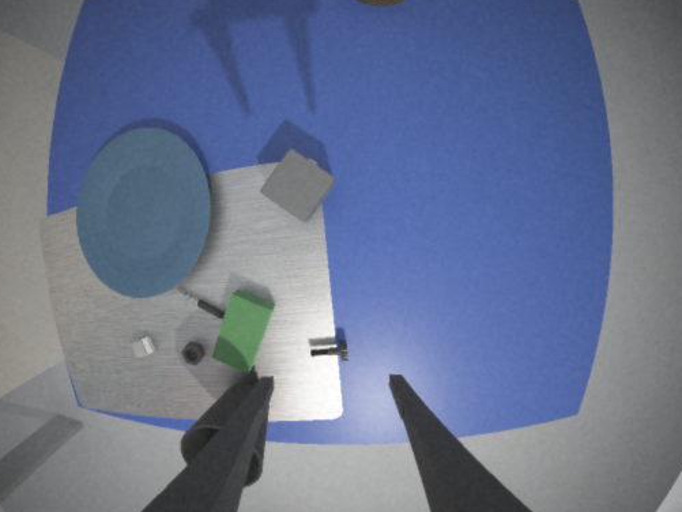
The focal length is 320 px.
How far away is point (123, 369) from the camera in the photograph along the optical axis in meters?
0.365

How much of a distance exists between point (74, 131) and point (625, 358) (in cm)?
251.7

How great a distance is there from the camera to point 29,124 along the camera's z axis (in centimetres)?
41.7

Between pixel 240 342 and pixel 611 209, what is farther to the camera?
pixel 611 209

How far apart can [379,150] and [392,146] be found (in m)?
0.017

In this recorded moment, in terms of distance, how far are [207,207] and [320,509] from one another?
1.817m

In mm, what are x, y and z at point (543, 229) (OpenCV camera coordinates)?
(265, -38, 359)

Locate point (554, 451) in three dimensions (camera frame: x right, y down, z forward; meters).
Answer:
(1.343, 1.168, 1.396)

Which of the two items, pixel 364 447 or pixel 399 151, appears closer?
pixel 399 151

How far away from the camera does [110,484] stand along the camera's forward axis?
1367mm

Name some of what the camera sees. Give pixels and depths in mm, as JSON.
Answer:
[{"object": "plate", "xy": [143, 213], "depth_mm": 341}, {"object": "block", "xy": [242, 330], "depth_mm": 335}, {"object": "cube", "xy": [298, 185], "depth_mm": 296}, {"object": "bolt", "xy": [332, 352], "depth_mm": 350}, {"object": "plug", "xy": [203, 305], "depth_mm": 348}, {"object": "nut", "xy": [189, 356], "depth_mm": 359}]

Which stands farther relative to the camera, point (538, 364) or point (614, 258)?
point (614, 258)

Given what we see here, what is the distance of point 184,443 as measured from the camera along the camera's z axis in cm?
25.9

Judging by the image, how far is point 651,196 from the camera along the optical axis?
125.5 cm

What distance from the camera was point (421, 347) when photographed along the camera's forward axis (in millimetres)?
370

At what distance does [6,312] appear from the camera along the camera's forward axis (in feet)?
1.251

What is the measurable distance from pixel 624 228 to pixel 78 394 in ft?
7.305

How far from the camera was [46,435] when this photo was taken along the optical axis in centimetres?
107.7
